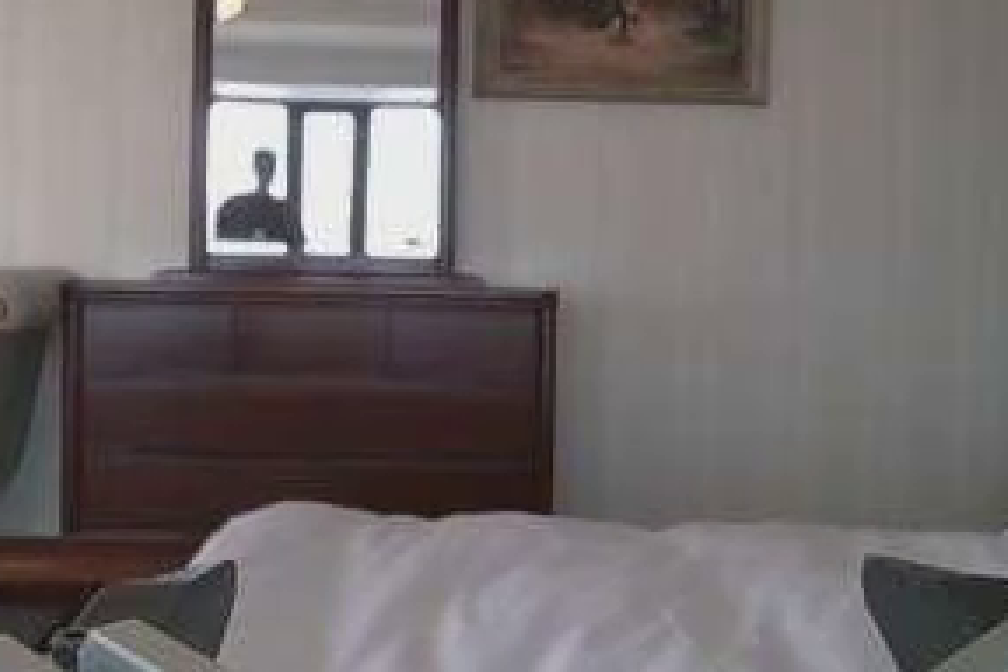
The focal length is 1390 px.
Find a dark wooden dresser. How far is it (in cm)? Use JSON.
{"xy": [218, 393], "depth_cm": 324.0}
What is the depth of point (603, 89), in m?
3.78
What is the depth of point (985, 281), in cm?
386.2
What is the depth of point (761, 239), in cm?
382.4
